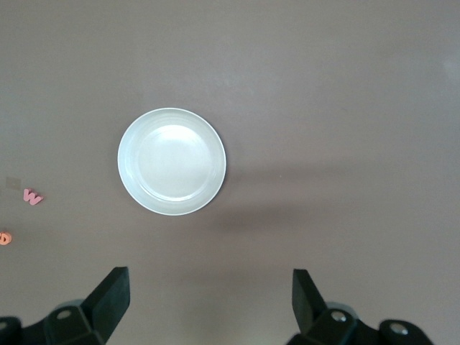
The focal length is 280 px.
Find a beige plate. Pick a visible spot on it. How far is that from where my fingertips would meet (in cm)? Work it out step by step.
Where the fingertips would meet: at (213, 274), depth ≈ 16.4 cm
Beige plate: at (171, 160), depth ≈ 52.7 cm
Forward = object depth - fingertip depth = 52.7 - 16.4 = 36.3 cm
Right of the fingertips ≈ -10.4 cm
Down from the fingertips ≈ -8.4 cm
Total distance = sqrt(forward^2 + right^2 + down^2) = sqrt(36.3^2 + (-10.4)^2 + (-8.4)^2) = 38.7 cm
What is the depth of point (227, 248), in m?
0.557
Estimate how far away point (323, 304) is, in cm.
11.6
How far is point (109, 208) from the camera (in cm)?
55.1
